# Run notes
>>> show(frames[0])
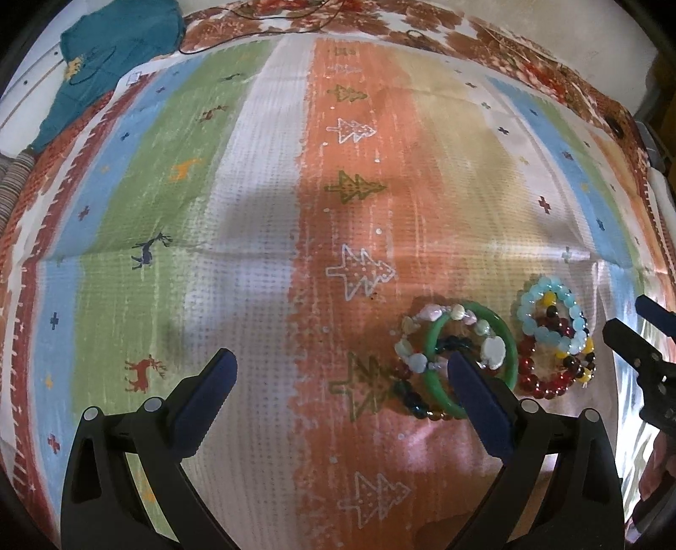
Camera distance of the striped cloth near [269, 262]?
It's 15.1 centimetres away.

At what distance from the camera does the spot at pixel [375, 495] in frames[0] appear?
Looks like 10.6 centimetres.

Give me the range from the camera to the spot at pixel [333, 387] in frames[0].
Somewhere near 13.0 centimetres.

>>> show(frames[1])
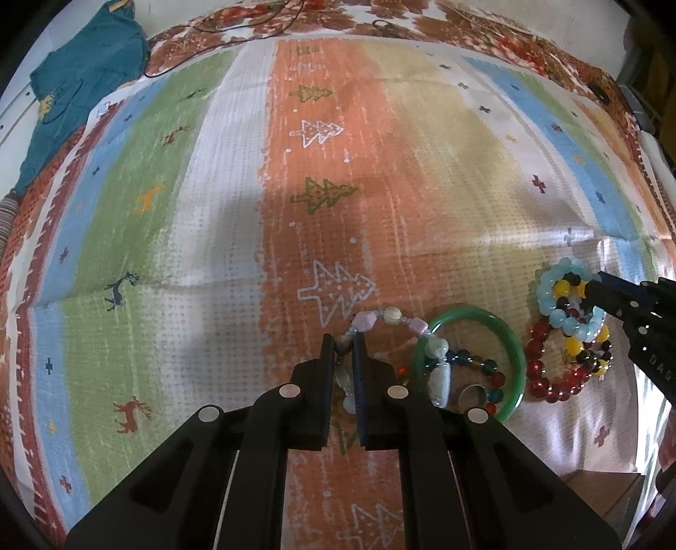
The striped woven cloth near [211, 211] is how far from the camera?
Its depth is about 15.2 centimetres.

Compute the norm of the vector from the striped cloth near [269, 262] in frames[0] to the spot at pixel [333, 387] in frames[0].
They're about 8.1 centimetres apart.

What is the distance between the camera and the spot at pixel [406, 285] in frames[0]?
Looks like 15.6 centimetres.

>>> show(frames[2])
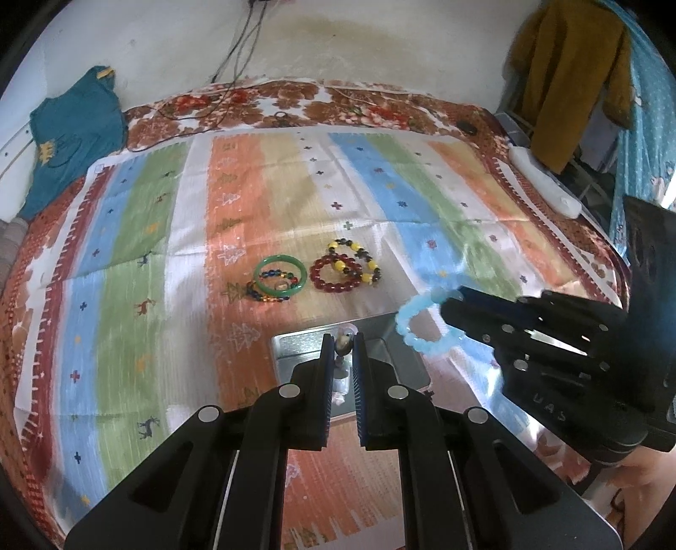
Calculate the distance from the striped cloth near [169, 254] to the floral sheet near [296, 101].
It's about 67.4 centimetres.

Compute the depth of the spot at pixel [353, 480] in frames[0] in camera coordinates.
It's about 10.9 centimetres away.

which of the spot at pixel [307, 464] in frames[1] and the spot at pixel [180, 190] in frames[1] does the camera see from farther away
It would be the spot at pixel [180, 190] in frames[1].

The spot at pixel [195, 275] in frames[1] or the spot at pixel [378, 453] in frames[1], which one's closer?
The spot at pixel [378, 453] in frames[1], by the look of it.

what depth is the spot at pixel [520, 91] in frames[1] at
Maybe 26.2 centimetres.

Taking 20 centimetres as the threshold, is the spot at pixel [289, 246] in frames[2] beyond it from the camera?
yes

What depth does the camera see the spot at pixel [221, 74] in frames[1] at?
23.0 centimetres, roughly.

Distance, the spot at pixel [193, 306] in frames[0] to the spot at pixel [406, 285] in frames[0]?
Roughly 12.9 centimetres.

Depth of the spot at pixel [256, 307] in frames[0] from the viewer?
It's about 14.1 centimetres away.

